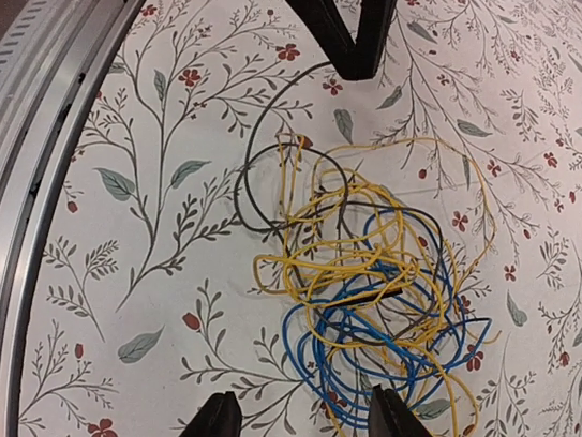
* **distance from camera to the surface at (451, 184):** 243 millimetres
* **the surface at (128, 269) distance to camera:** 194 millimetres
* **distance camera to the surface at (19, 355):** 166 millimetres
* **depth order the surface at (163, 393) vs the surface at (501, 38) - farther:** the surface at (501, 38)
* **Euclidean distance the surface at (163, 393) to the surface at (451, 184):** 229 millimetres
* **sensor-to-surface at (78, 366) distance:** 171 millimetres
* **measured depth of the surface at (3, 310):** 172 millimetres
